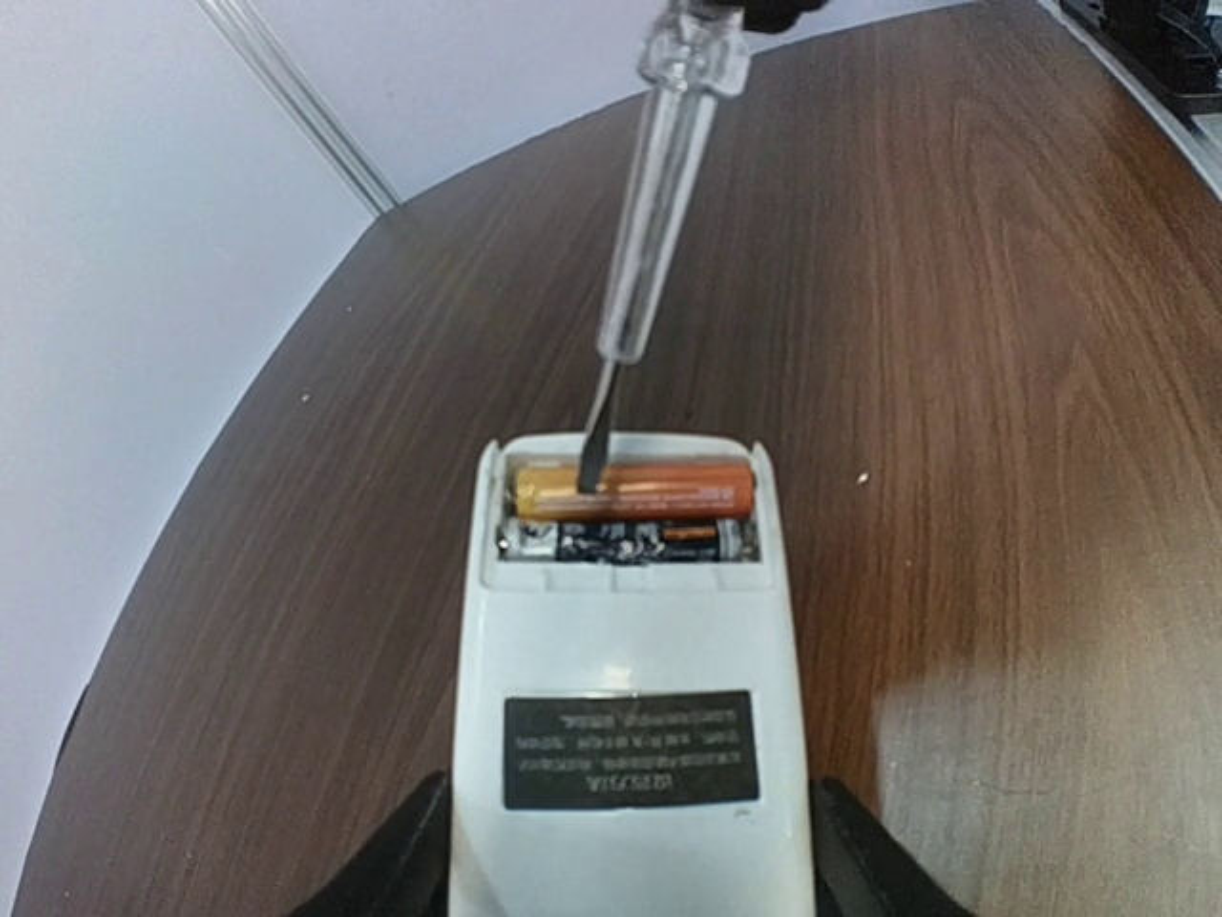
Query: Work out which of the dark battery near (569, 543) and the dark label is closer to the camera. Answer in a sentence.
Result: The nearer one is the dark label.
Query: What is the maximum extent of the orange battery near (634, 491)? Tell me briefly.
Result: Best guess, 43 millimetres.
